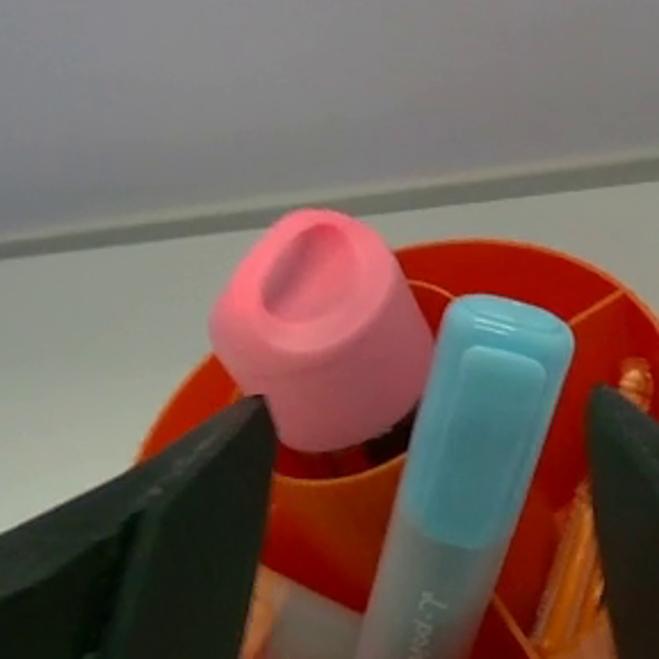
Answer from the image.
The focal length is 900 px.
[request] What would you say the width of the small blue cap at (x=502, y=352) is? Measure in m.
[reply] 0.023 m
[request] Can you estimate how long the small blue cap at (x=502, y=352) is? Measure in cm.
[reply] 4.7 cm
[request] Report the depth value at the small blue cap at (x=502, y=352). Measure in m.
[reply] 0.152 m
